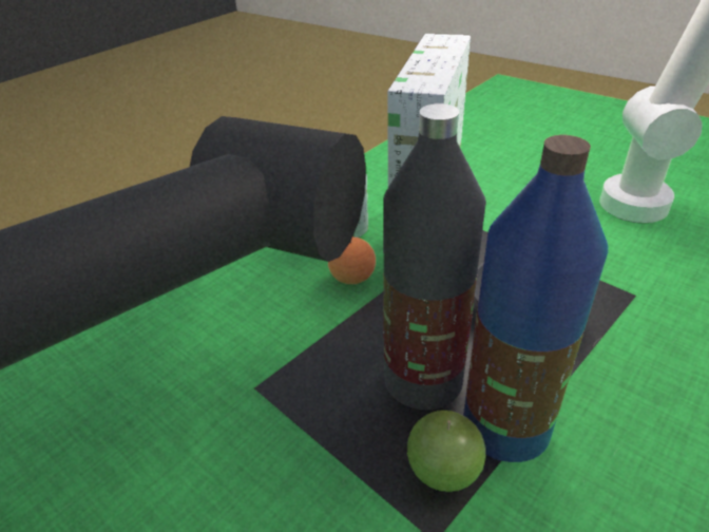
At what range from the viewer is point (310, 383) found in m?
0.616

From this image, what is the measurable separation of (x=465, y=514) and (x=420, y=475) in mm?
54

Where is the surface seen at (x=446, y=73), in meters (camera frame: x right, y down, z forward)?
(0.097, -0.203, 0.580)

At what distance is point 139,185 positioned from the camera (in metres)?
0.376

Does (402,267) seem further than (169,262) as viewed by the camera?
Yes

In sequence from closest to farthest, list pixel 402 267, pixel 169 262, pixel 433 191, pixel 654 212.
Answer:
pixel 169 262, pixel 433 191, pixel 402 267, pixel 654 212

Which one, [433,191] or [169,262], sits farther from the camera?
[433,191]

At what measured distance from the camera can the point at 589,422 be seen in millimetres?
564

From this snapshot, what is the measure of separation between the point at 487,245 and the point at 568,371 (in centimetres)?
13.6

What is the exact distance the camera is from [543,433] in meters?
0.511

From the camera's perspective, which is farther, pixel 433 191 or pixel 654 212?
pixel 654 212

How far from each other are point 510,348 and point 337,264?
318 mm

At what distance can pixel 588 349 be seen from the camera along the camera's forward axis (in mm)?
641

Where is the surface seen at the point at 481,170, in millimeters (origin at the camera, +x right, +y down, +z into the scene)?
(227, -171, 986)

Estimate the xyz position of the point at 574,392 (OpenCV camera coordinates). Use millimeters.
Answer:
(237, 136, 595)

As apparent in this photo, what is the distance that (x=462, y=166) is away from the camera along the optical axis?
1.441 ft

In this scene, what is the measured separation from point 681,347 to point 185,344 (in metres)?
0.586

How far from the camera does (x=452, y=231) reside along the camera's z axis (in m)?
0.443

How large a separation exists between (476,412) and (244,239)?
278 millimetres

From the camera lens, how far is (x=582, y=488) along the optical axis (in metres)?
0.509

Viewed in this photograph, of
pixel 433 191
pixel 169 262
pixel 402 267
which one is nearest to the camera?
pixel 169 262

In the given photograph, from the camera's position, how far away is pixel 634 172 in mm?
817

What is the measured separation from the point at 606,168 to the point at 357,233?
48.1 cm
